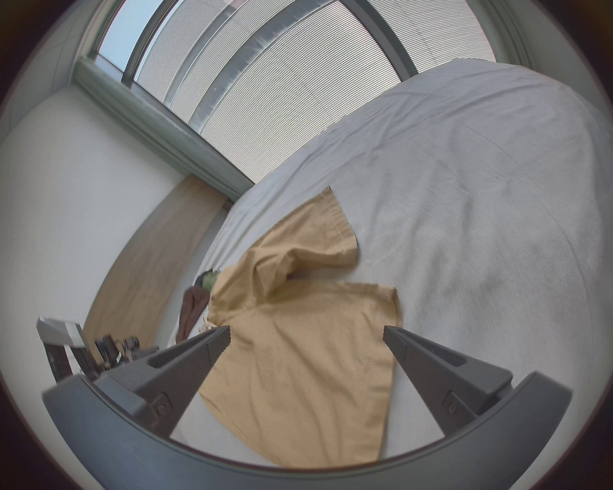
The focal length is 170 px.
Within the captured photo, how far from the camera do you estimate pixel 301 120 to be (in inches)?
36.86

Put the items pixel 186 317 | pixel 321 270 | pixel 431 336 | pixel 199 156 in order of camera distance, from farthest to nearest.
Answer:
1. pixel 199 156
2. pixel 186 317
3. pixel 321 270
4. pixel 431 336

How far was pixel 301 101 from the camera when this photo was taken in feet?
2.761

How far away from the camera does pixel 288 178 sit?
25.67 inches

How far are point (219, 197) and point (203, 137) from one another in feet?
1.674

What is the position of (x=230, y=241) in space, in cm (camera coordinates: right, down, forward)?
(-35.8, -2.1, 74.4)

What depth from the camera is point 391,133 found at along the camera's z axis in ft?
1.115

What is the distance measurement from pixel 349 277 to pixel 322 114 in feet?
3.678

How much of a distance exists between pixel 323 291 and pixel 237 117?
1.286 m

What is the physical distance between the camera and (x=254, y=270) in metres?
0.311

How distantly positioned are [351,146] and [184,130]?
1264 mm

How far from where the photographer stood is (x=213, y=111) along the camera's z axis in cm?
88.1

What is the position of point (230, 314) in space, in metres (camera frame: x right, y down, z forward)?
(-0.185, 0.167, 0.365)

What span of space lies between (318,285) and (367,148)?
0.367 metres

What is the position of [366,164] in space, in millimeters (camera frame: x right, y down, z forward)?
(137, -184, 339)

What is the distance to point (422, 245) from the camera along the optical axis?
0.546 ft

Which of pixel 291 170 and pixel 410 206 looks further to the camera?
pixel 291 170

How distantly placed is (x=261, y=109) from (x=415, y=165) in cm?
111.2

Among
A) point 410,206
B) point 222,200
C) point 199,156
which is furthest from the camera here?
point 222,200

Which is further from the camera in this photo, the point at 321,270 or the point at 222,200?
the point at 222,200

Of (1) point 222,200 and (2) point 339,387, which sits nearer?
(2) point 339,387

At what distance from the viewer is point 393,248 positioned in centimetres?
19.2

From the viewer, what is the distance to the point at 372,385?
122 millimetres
